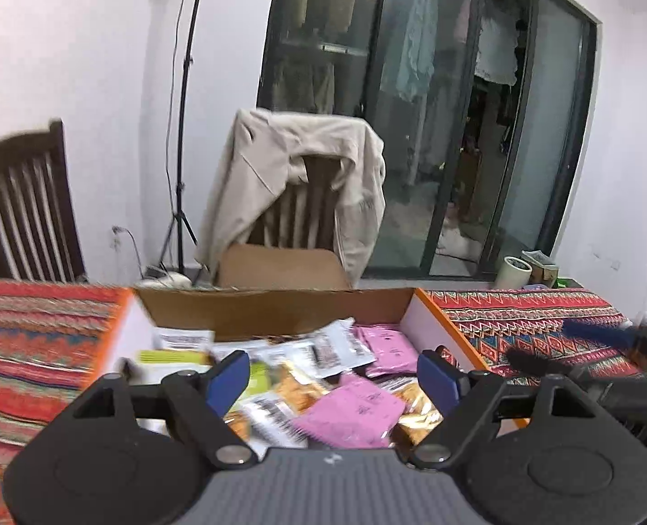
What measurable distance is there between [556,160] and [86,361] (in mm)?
2753

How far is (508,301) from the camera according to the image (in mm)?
526

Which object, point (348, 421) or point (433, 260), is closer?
point (348, 421)

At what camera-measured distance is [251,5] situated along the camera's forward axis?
126.6 centimetres

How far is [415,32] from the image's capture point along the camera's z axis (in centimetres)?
176.0

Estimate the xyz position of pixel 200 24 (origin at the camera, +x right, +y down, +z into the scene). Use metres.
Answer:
(-0.589, -1.125, 1.234)

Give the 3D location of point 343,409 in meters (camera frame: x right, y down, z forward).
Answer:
(0.015, 0.116, 0.251)

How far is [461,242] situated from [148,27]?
255.8cm

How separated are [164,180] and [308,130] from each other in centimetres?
92.7

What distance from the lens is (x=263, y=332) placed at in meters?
0.36

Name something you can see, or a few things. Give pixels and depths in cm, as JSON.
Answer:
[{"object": "cardboard box", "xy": [292, 306], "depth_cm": 36.0}, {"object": "patterned table", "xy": [519, 324], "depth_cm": 46.8}, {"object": "pink packet", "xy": [355, 410], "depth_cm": 25.1}]

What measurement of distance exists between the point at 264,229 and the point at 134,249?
2.736 feet

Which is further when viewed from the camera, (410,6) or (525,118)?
(525,118)

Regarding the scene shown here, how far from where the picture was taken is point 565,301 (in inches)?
21.98

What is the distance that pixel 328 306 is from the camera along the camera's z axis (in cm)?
37.0

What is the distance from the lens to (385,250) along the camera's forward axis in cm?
219.4

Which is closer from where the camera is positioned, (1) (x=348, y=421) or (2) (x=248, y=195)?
(1) (x=348, y=421)

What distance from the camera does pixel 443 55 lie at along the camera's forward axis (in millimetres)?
1761
